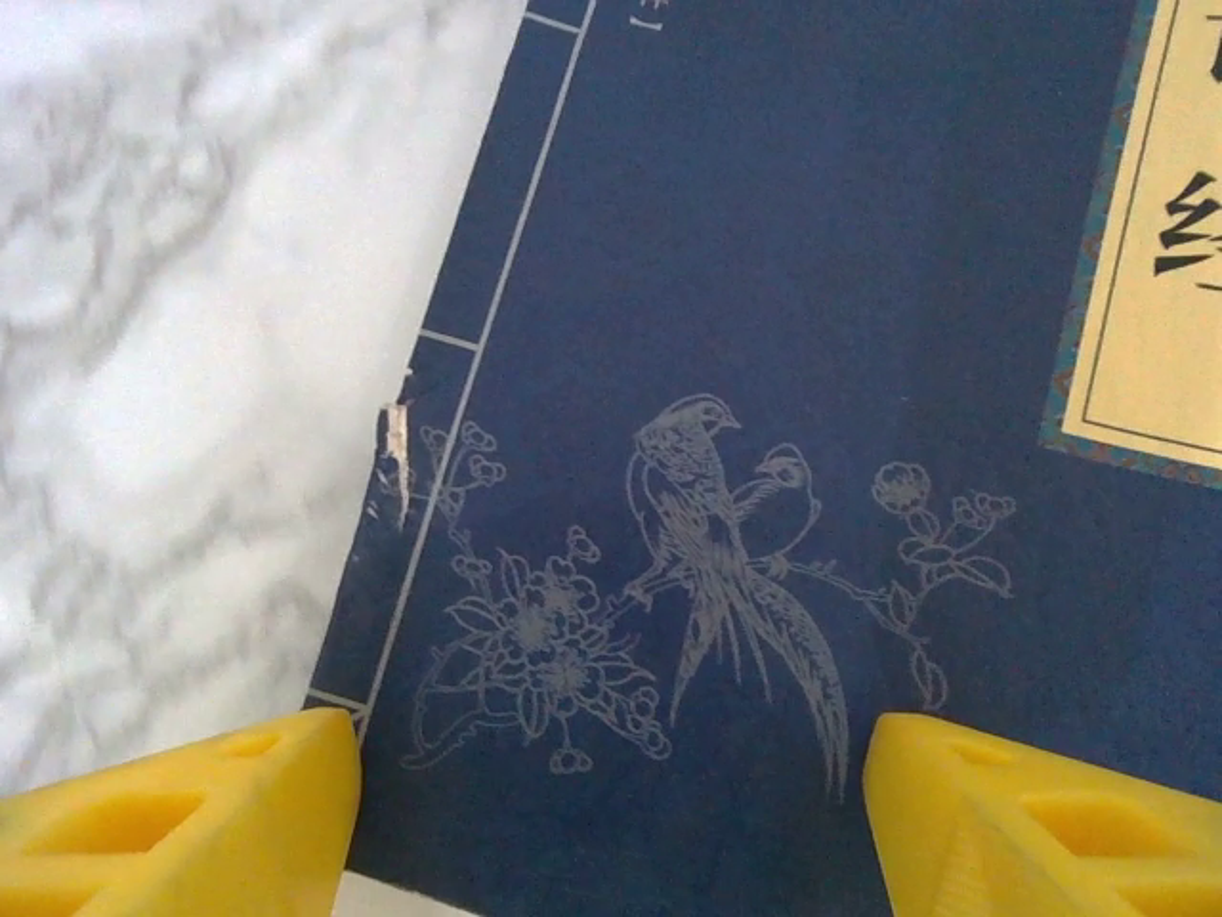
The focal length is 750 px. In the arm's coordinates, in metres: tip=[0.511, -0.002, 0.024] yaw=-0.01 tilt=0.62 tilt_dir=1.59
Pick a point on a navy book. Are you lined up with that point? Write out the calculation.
Navy book: at (764, 383)
Where the gripper would land, going straight down: (616, 747)
Offset right in the image ≈ 0.021 m
Offset up in the image ≈ 0.049 m
Image right, in the arm's axes = (cos(yaw), sin(yaw)) = (cos(-0.01), sin(-0.01)) = (1.000, -0.010)
Image up, in the arm's axes = (-sin(yaw), cos(yaw)) = (0.010, 1.000)
Move = offset right × image right + offset up × image up = 0.021 × (1.000, -0.010) + 0.049 × (0.010, 1.000) = (0.021, 0.049) m
Target = tip + move = (0.511, -0.002) + (0.021, 0.049) = (0.532, 0.047) m
Distance to move = √(0.021² + 0.049²) = 0.053 m
Lined up (within 0.02 m)? 0.053 ≥ 0.02, so no
